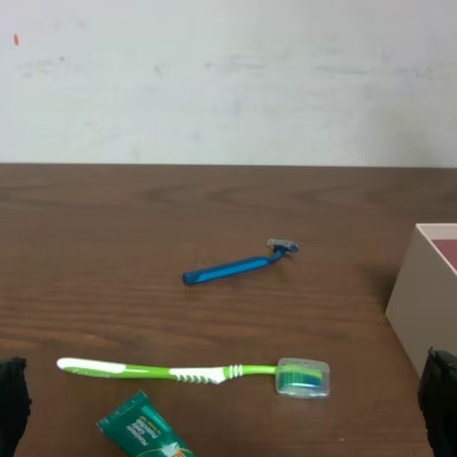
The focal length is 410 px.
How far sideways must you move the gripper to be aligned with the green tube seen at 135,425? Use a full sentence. The TCP must translate sideways to align with the green tube seen at 135,425, by 4.9 centimeters left.
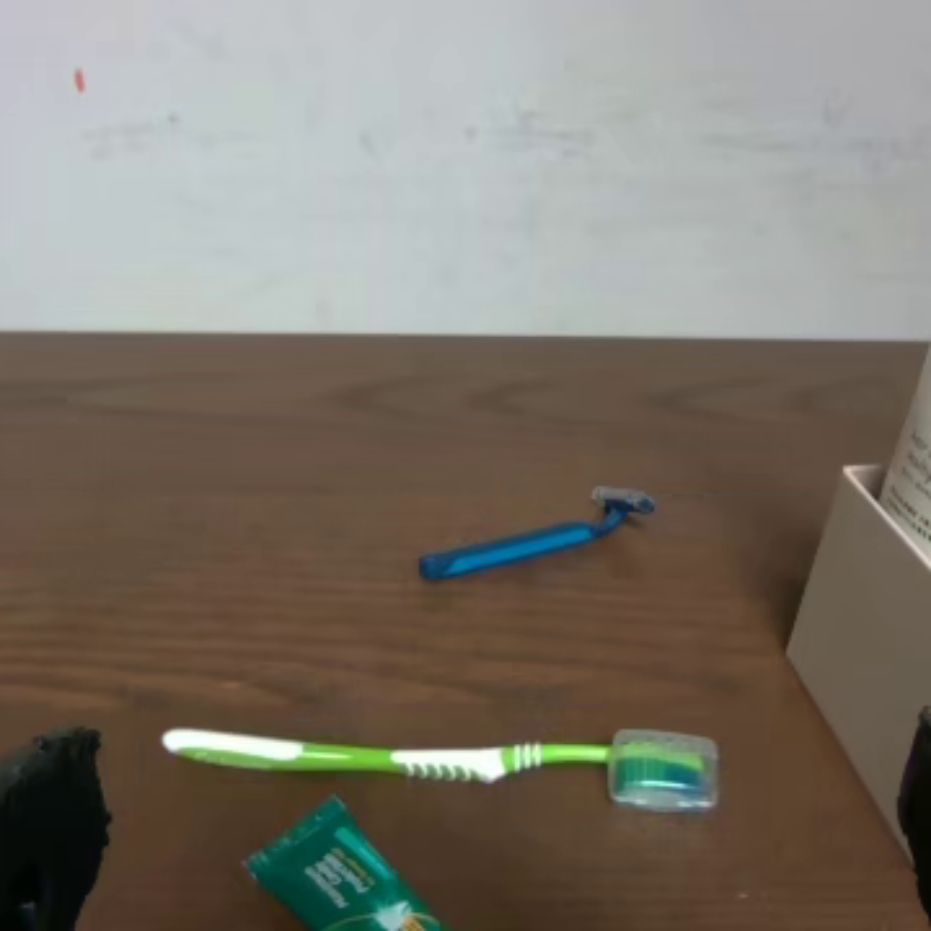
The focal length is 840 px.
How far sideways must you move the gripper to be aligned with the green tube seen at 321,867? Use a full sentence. The TCP must translate sideways to align with the green tube seen at 321,867, by 4.9 centimeters left.
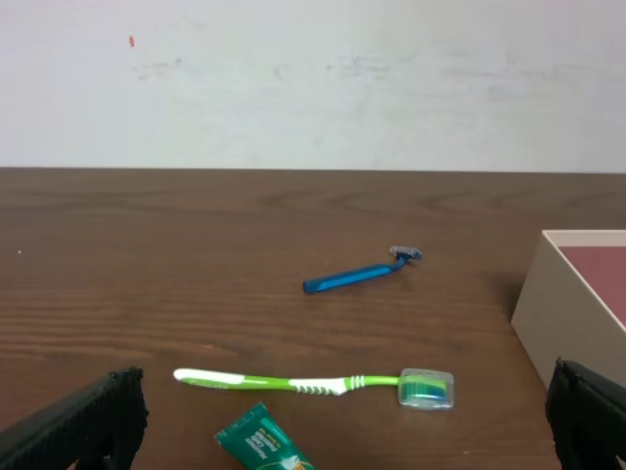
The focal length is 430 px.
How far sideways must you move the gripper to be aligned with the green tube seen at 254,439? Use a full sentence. The TCP must translate sideways to align with the green tube seen at 254,439, by 4.9 centimeters left.
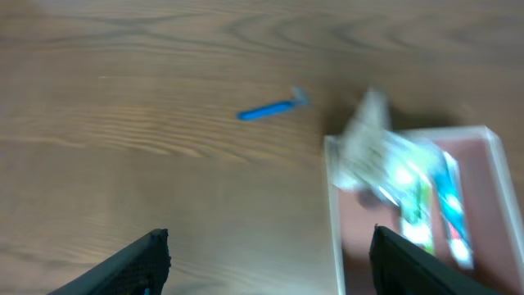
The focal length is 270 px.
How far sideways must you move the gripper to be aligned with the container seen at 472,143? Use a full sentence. The TCP must translate sideways to align with the container seen at 472,143, by 25.7 centimeters right.
